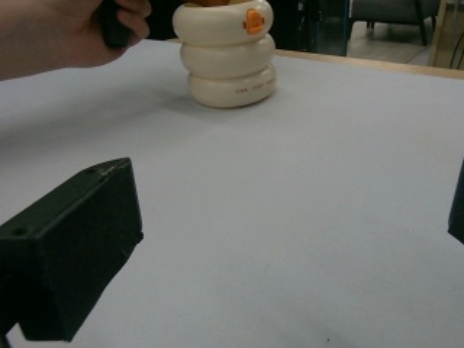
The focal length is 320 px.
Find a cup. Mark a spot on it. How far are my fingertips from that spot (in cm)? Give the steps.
Where the fingertips would meet: pixel (297, 192), depth ≈ 11.2 cm
Cup: pixel (231, 61), depth ≈ 31.1 cm
Forward = object depth − fingertip depth = 31.1 − 11.2 = 19.9 cm
Right of the fingertips ≈ -4.9 cm
Down from the fingertips ≈ -11.7 cm
Distance = √(forward² + right² + down²) = √(19.9² + (-4.9)² + (-11.7)²) = 23.6 cm
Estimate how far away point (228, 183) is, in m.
0.234
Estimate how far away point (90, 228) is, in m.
0.069
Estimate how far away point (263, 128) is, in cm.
30.3
